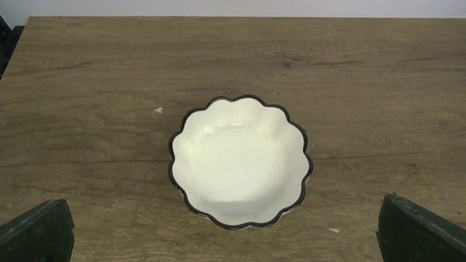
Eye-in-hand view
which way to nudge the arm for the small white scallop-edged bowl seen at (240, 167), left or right Right
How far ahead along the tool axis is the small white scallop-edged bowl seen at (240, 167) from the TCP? Approx. 0.218 metres
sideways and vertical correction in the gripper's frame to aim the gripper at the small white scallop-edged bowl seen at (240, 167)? Right: 0.018 metres / down: 0.144 metres
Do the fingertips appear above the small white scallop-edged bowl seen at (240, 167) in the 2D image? No
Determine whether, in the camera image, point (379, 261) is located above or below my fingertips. Below
